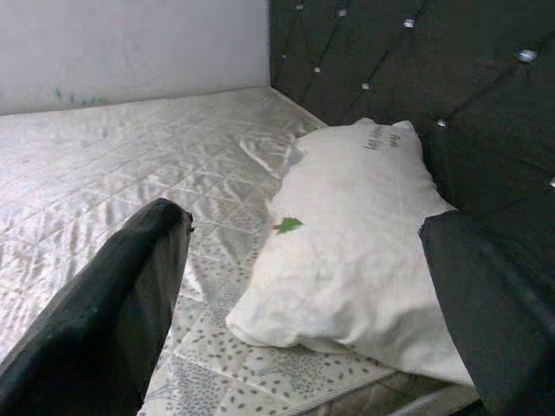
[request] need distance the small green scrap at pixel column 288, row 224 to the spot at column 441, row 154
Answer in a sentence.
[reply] The vector from the small green scrap at pixel column 288, row 224 to the spot at column 441, row 154 has a length of 46.7 cm.
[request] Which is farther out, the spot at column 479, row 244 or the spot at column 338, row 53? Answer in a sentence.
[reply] Of the spot at column 479, row 244 and the spot at column 338, row 53, the camera is farther from the spot at column 338, row 53.
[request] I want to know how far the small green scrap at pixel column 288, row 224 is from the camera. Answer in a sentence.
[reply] The distance from the camera to the small green scrap at pixel column 288, row 224 is 56.1 cm.
